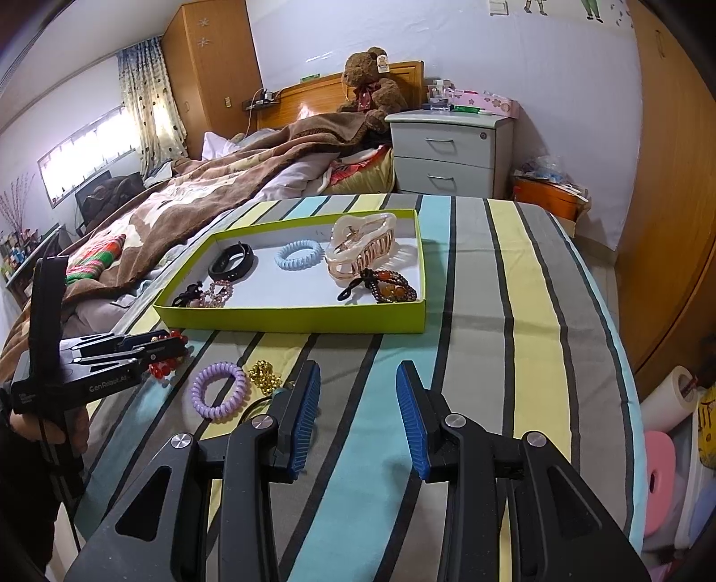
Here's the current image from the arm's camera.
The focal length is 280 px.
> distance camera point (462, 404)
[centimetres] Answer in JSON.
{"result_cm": 16.0}
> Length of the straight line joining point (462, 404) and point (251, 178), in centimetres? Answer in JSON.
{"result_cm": 95.8}
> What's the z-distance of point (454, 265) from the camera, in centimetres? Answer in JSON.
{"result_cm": 26.4}
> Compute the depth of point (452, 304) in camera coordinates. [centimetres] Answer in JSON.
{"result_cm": 22.6}
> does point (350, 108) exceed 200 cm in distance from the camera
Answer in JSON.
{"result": false}
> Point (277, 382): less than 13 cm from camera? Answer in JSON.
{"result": false}
